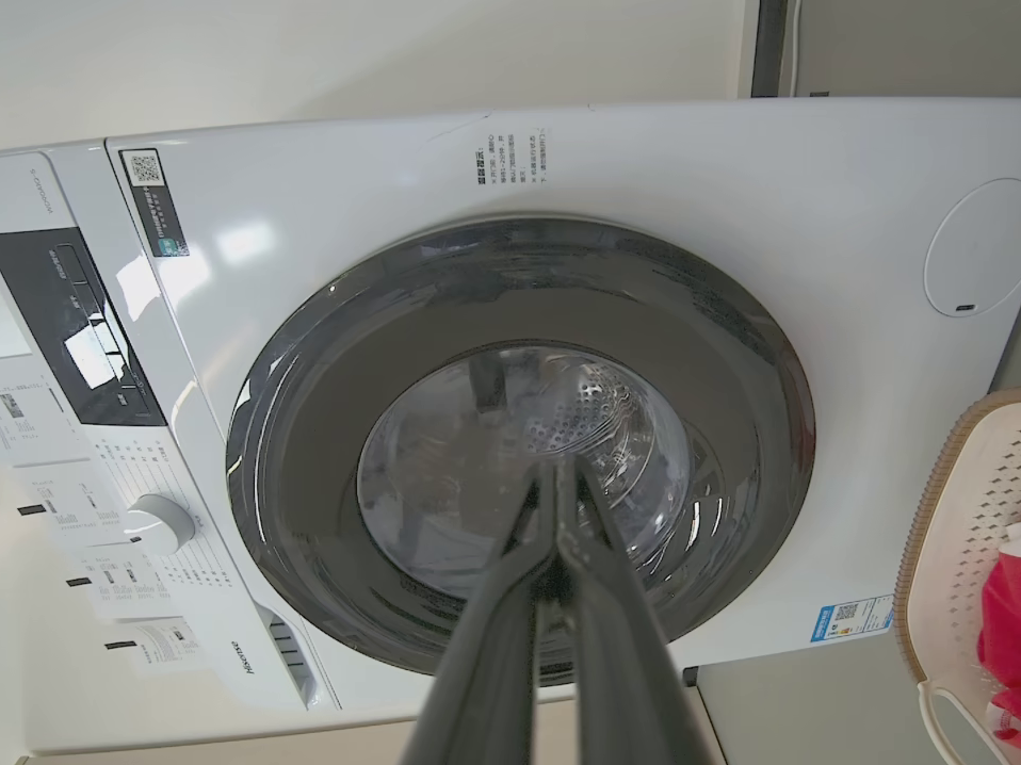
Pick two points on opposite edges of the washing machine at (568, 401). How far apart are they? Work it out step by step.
True size ~ 75.5 cm
Endpoints: (77, 432), (991, 376)
Apparent size = sqrt((991 - 77)**2 + (432 - 376)**2) = 916 px
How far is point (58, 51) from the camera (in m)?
0.61
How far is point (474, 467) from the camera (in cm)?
46.4
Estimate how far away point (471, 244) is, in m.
0.32
